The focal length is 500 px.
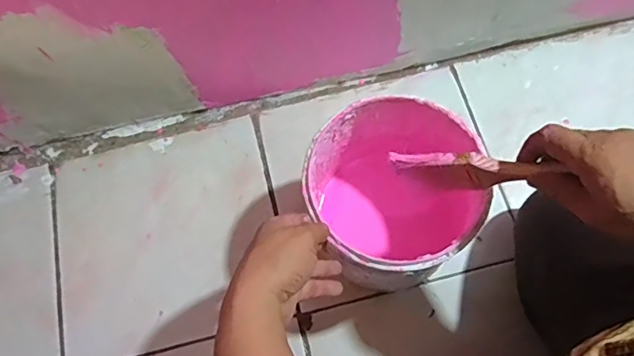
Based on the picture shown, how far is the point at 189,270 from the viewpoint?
64.4 cm

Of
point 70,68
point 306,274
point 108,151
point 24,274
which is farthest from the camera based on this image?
point 108,151

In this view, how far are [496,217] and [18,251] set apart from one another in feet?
2.049

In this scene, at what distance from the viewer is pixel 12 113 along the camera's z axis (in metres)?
0.630

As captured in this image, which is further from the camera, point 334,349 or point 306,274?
point 334,349

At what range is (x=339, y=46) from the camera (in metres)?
0.659

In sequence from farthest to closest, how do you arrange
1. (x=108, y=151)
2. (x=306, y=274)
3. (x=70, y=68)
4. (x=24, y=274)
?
1. (x=108, y=151)
2. (x=24, y=274)
3. (x=70, y=68)
4. (x=306, y=274)

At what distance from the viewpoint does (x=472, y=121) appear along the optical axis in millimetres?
691

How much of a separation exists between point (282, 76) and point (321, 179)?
0.196m

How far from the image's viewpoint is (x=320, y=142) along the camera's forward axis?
0.514 meters

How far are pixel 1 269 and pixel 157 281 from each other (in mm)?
205

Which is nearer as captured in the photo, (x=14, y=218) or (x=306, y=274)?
(x=306, y=274)

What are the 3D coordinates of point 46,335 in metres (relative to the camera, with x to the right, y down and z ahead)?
(-0.336, 0.195, 0.621)

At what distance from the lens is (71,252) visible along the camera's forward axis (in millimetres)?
657

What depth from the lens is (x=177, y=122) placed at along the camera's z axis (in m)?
0.724

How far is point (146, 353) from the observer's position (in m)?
0.610

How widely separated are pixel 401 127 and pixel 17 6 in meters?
0.402

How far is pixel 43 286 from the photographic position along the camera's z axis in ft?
2.104

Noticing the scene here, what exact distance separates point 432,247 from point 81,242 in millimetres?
454

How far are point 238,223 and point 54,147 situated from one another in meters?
0.291

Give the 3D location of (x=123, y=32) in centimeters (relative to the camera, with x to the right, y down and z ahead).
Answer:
(-20.8, -15.6, 53.6)

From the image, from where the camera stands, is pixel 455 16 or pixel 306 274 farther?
pixel 455 16

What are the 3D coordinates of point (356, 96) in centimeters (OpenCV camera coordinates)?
(5.7, -11.8, 72.2)
